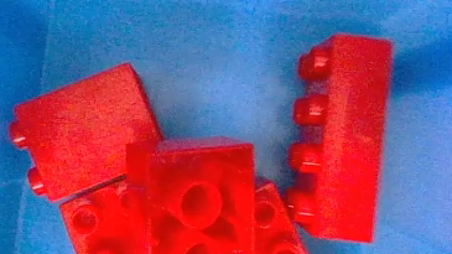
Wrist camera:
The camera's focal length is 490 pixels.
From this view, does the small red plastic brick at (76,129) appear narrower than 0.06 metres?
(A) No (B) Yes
(B)
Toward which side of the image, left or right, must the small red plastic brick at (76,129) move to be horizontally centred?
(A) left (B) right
(B)
